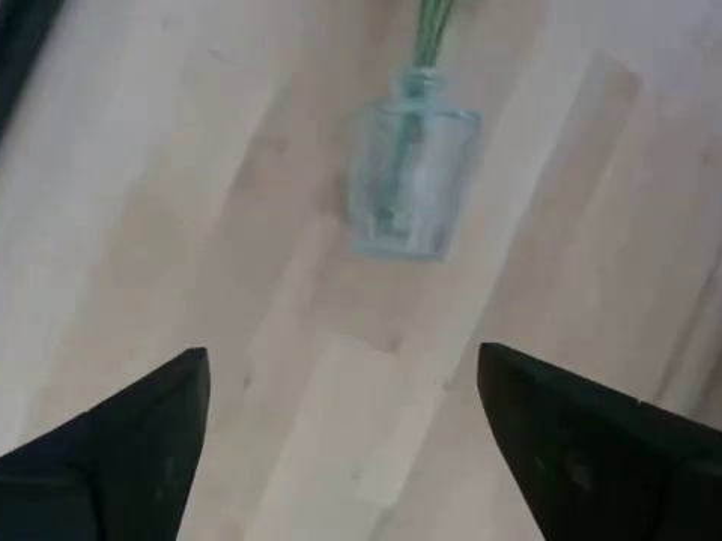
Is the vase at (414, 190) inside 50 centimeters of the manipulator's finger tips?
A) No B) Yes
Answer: B
